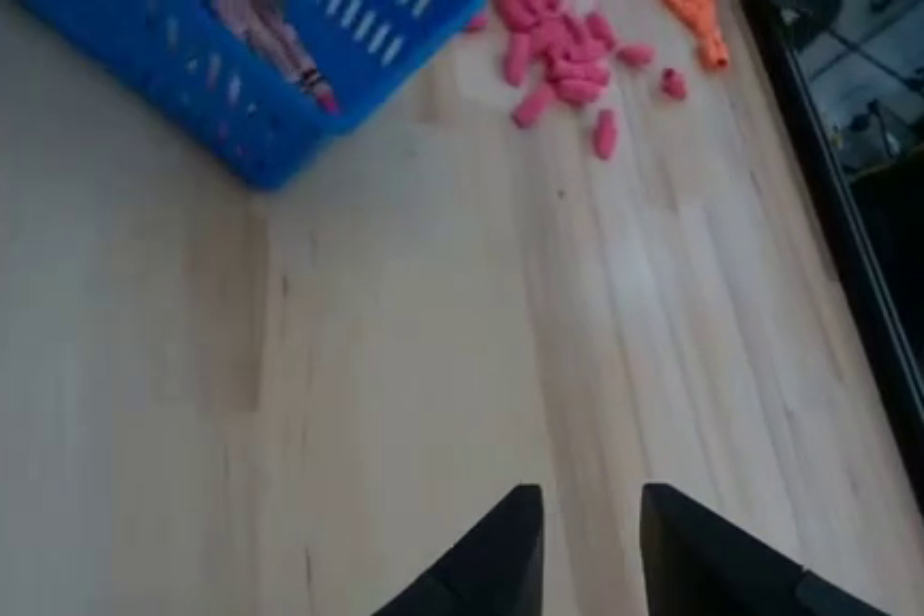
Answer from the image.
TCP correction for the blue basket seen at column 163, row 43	11.6 centimeters left; 7.9 centimeters up
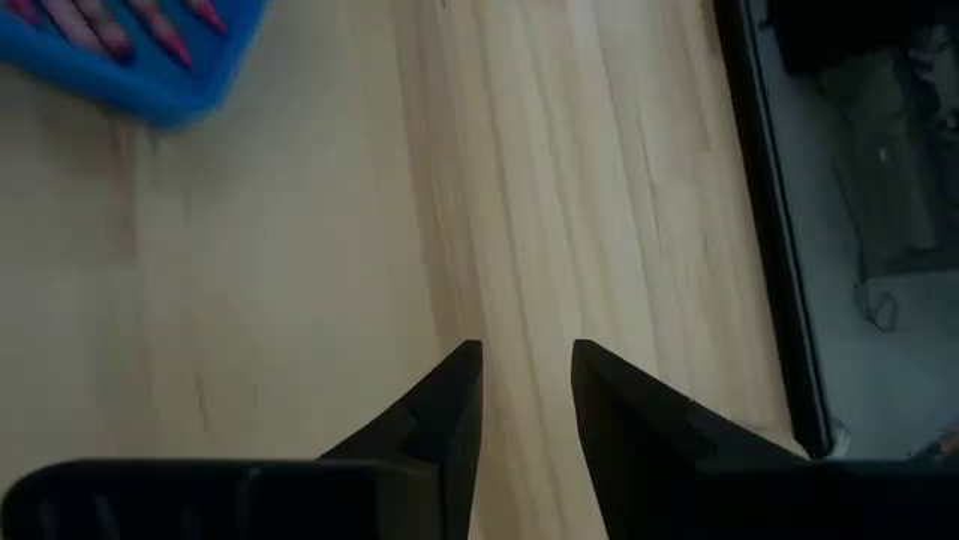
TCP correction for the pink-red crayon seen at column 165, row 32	12.8 centimeters left; 7.6 centimeters up
